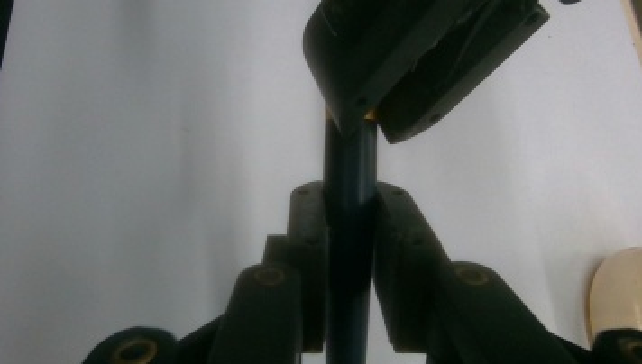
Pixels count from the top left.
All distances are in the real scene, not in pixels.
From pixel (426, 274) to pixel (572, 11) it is 39.3 cm.
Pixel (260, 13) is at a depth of 17.6 cm.
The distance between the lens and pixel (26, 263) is 11.0 cm.
